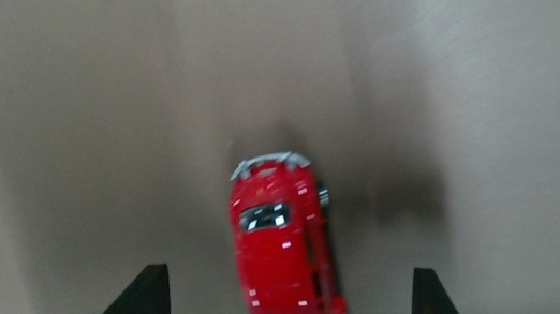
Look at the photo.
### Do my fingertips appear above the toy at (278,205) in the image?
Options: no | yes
no

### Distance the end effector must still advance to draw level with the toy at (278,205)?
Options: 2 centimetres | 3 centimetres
3 centimetres

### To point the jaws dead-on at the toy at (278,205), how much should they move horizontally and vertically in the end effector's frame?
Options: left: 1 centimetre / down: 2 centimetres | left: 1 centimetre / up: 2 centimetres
left: 1 centimetre / up: 2 centimetres

